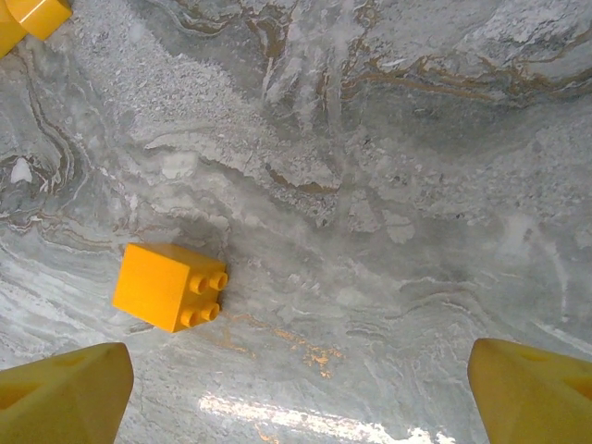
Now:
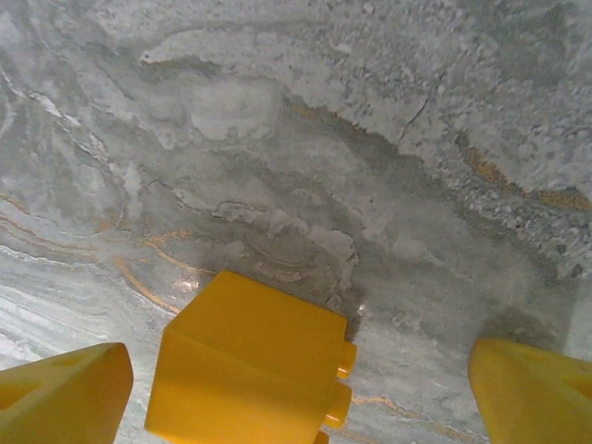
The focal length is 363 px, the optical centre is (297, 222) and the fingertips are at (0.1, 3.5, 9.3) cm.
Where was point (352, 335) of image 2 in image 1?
[229, 274]
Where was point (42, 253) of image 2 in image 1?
[84, 248]
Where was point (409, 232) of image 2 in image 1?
[251, 212]
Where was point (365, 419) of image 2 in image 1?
[239, 332]
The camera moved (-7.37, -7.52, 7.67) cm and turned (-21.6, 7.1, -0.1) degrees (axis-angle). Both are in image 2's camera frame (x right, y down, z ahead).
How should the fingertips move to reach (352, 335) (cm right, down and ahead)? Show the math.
Same point in image 1: (229, 274)
Lens distortion: small
Corrected for the turn = (229, 274) rotated by (21.6, -7.1, 0.1) degrees = (179, 134)
Shift in y = 134 - 335 = -201 px
Pixels from centre = 134 - 222 = -88 px
Depth = (focal length × move down - pixels from centre × move ahead) / shift = (363 × (-7.52) - (-88) × 7.67) / (-201) = (-2729.76 - (-674.96)) / (-201) = -2054.8 / (-201) = 10.2 cm
Right of the camera = (x - centre x) × depth / focal length = (352 - 297) × 10.2 / 363 = 1.5 cm
Down from the camera = (y - centre y) × depth / focal length = (335 - 222) × 10.2 / 363 = 3.2 cm
Offset = (right, down, depth) - fingertips = (1.5, 3.2, 10.2) - (0.1, 3.5, 9.3) = (1.4, -0.3, 0.9) cm
Would the fingertips close on that exact spot? maybe
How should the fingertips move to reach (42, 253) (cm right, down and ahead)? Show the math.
Same point in image 1: (84, 248)
Lens distortion: small
Corrected for the turn = (84, 248) rotated by (21.6, -7.1, 0.1) degrees = (6, 103)
Shift in y = 103 - 253 = -150 px
Pixels from centre = 103 - 222 = -119 px
Depth = (focal length × move down - pixels from centre × move ahead) / shift = (363 × (-7.52) - (-119) × 7.67) / (-150) = (-2729.76 - (-912.73)) / (-150) = -1817.03 / (-150) = 12.1 cm
Right of the camera = (x - centre x) × depth / focal length = (42 - 297) × 12.1 / 363 = -8.5 cm
Down from the camera = (y - centre y) × depth / focal length = (253 - 222) × 12.1 / 363 = 1.0 cm
Offset = (right, down, depth) - fingertips = (-8.5, 1.0, 12.1) - (0.1, 3.5, 9.3) = (-8.6, -2.5, 2.8) cm
Would the fingertips close on that exact spot? no
